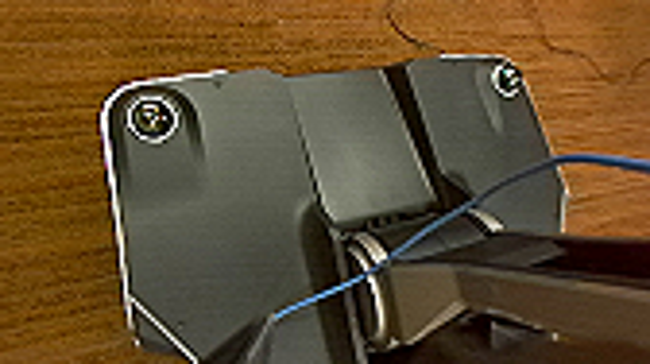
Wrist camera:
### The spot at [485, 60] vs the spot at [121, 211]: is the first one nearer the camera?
No

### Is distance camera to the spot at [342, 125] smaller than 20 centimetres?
No

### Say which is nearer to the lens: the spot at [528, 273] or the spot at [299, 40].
The spot at [528, 273] is closer to the camera.

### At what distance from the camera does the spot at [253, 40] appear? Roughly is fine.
The depth is 73 centimetres.

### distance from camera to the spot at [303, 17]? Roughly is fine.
Approximately 77 centimetres.

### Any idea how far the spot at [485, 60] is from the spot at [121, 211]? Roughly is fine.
Around 59 centimetres, point to point.

